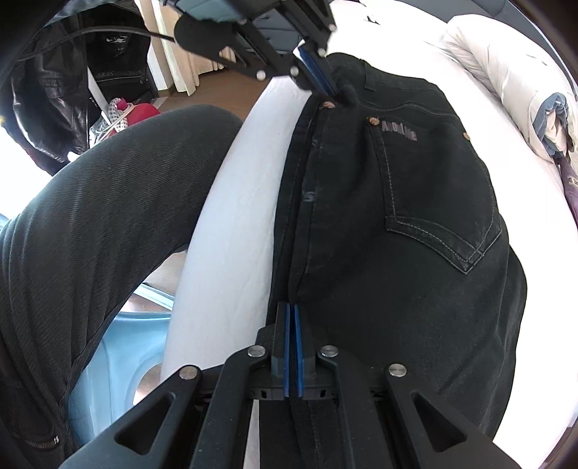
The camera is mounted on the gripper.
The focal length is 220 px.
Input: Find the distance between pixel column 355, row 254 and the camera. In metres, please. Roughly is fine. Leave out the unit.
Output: 0.13
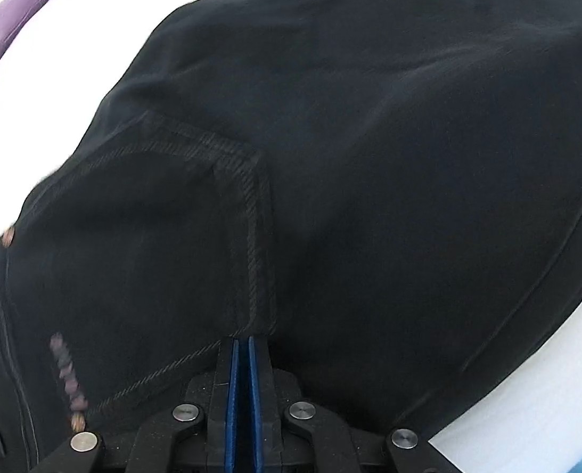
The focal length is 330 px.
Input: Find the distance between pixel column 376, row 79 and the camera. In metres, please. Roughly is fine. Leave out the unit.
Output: 0.17
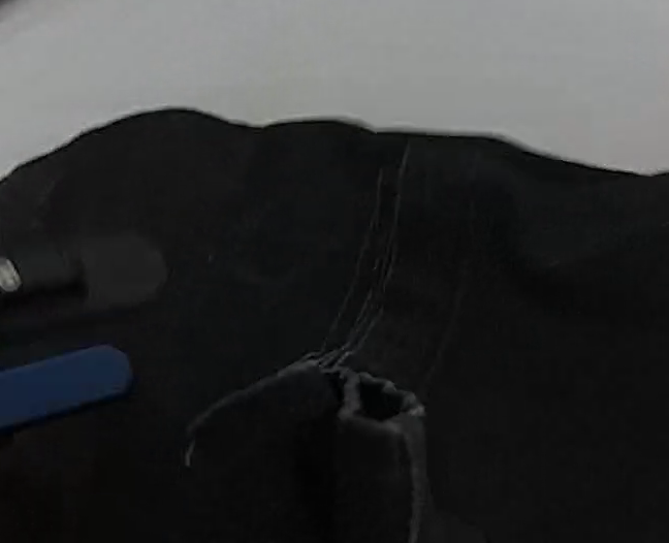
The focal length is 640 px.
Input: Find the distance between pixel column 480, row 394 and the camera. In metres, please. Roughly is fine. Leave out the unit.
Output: 0.18
